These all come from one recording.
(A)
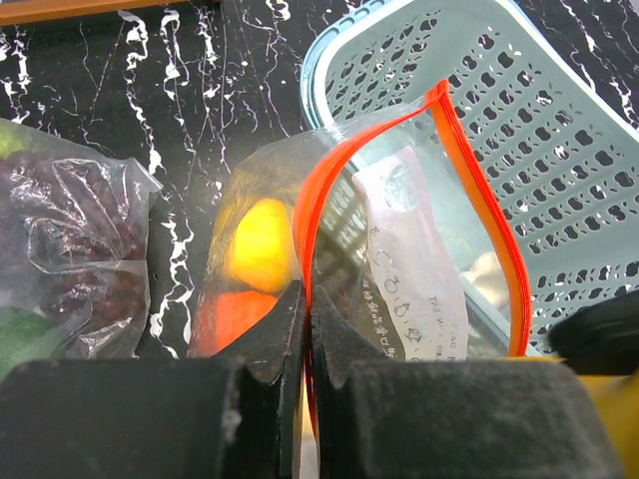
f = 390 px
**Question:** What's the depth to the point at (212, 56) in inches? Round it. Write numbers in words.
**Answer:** Seventeen inches

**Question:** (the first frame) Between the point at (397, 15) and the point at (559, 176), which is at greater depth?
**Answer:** The point at (559, 176)

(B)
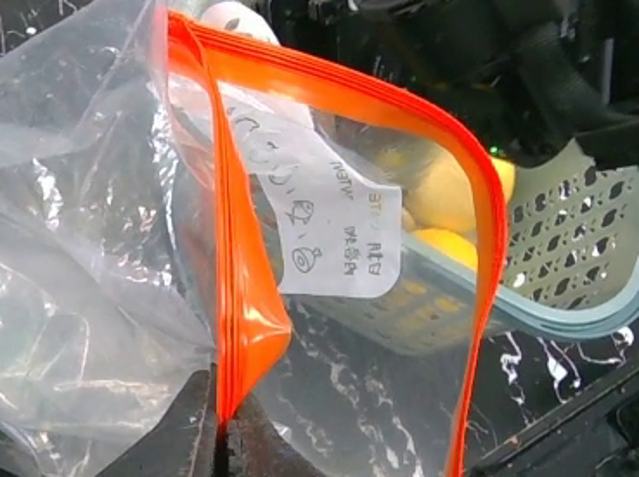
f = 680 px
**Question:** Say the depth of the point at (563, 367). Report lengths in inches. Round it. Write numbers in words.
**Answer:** Twenty-two inches

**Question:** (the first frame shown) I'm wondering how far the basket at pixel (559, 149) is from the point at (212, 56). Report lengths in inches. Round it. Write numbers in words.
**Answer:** Fourteen inches

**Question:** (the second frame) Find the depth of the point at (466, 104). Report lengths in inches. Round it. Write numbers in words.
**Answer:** Twelve inches

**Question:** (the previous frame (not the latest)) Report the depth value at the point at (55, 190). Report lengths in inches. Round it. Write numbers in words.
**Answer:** Eleven inches

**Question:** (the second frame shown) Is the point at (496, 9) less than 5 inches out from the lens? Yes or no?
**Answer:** No

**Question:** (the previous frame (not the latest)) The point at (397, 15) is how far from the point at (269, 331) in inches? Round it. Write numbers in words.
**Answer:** Ten inches

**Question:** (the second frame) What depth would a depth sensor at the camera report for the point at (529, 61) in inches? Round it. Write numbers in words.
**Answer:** Eleven inches

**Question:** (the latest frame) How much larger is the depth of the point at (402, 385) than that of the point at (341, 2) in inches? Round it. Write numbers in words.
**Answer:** Six inches

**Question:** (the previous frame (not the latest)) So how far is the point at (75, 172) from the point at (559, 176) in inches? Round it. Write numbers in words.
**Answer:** Sixteen inches

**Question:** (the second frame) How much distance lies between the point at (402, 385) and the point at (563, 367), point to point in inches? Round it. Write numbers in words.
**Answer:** Six inches

